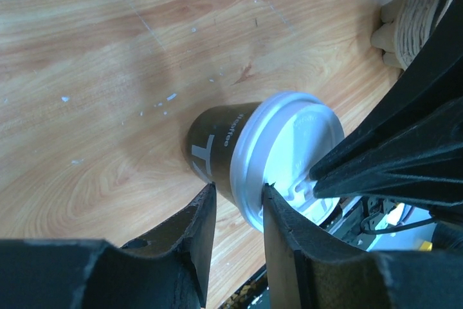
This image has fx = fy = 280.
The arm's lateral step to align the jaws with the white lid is 28 mm to the right.
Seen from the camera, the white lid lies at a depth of 147 mm.
